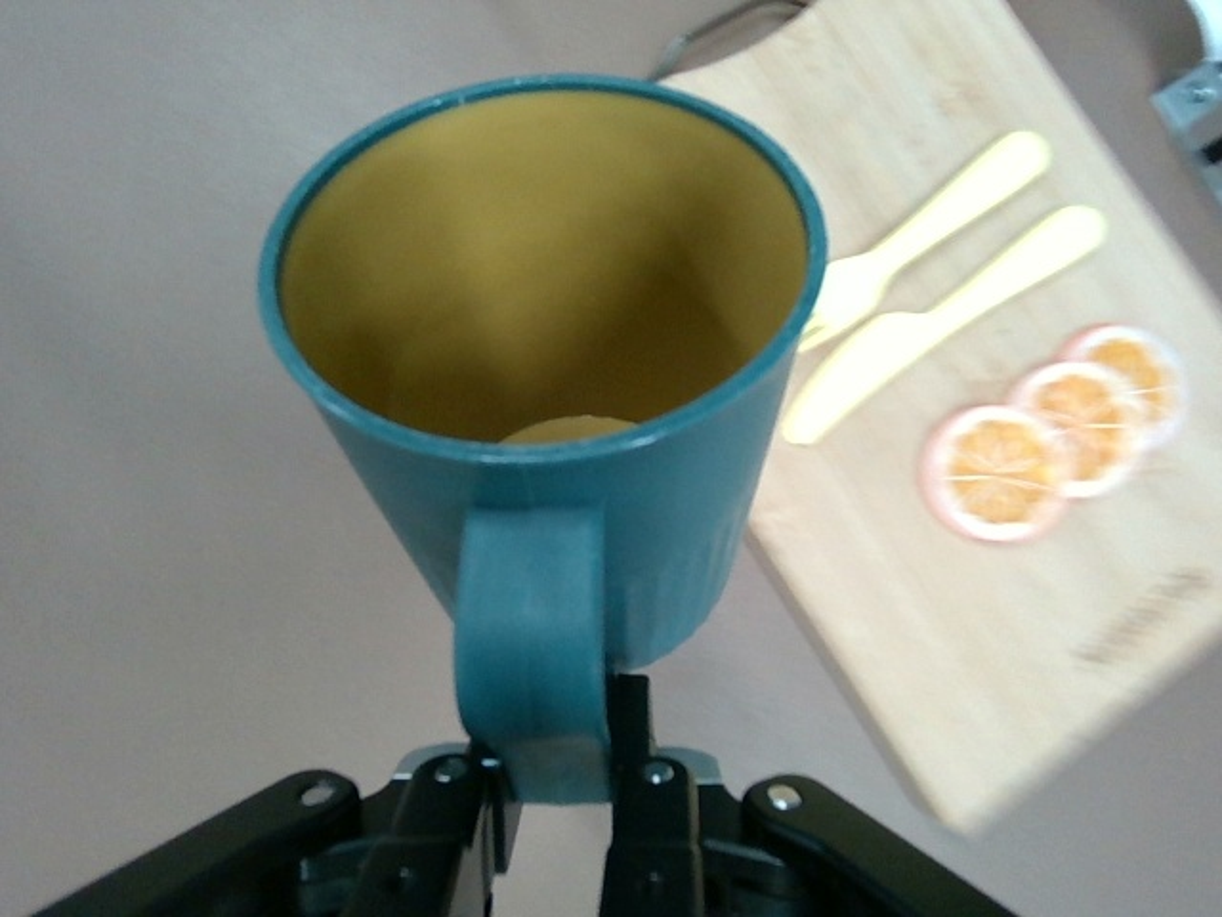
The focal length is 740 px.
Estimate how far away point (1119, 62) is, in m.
0.36
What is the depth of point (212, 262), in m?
0.30
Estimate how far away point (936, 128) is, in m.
0.33
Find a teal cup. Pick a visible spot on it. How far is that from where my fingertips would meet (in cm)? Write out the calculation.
Where the fingertips would meet: at (570, 746), depth ~ 16.4 cm
Teal cup: at (537, 291), depth ~ 16.1 cm
Ahead = object depth - fingertip depth = 16.1 - 16.4 = -0.3 cm
Right of the fingertips ~ -0.7 cm
Down from the fingertips ~ -10.0 cm
Straight-line distance = sqrt(ahead**2 + right**2 + down**2) = sqrt((-0.3)**2 + (-0.7)**2 + (-10.0)**2) = 10.0 cm
